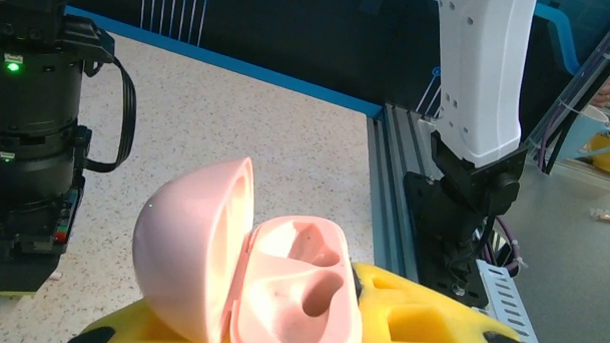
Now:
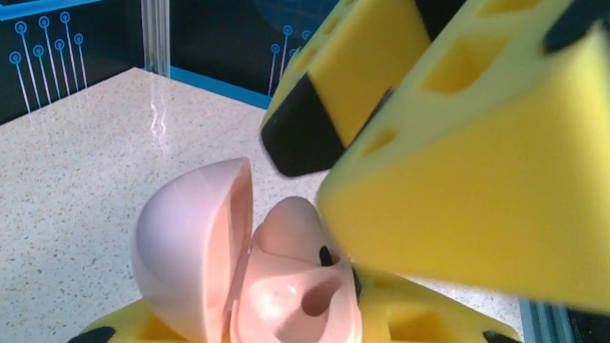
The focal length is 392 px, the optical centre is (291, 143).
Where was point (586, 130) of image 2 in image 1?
out of view
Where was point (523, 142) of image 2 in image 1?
out of view
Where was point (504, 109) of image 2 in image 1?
out of view
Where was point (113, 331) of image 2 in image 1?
on the gripper
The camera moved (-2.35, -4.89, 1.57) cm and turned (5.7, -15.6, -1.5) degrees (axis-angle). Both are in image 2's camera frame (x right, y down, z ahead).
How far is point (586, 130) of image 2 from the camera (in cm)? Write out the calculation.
Same point in image 1: out of view, so can't triangulate
Depth ~ 3.7 cm
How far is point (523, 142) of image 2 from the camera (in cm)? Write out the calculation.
Same point in image 1: out of view, so can't triangulate
Depth ~ 4.0 cm
